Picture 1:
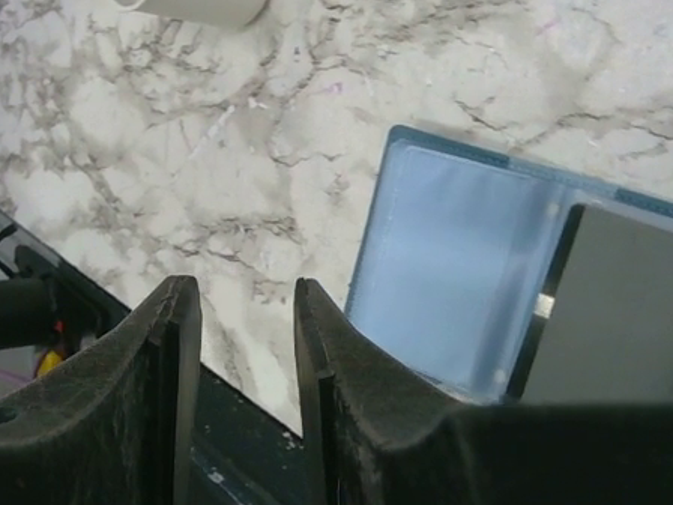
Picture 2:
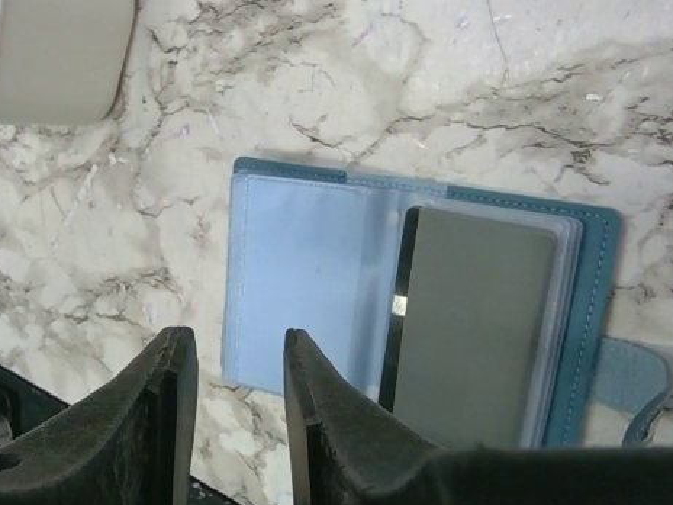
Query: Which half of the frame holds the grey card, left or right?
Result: right
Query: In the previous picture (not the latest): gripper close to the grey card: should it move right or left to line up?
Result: right
